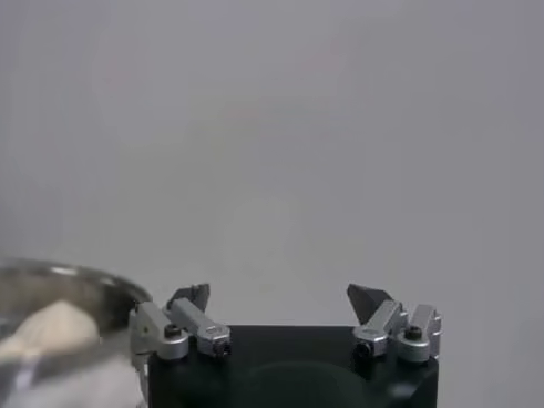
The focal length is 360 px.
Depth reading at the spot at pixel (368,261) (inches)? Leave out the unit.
19.1
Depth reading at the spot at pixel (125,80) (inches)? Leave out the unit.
28.3
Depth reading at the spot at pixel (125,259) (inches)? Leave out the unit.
27.0
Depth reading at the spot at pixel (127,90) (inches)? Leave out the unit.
28.1
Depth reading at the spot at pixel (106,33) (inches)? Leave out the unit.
29.3
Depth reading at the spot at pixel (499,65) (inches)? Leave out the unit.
18.2
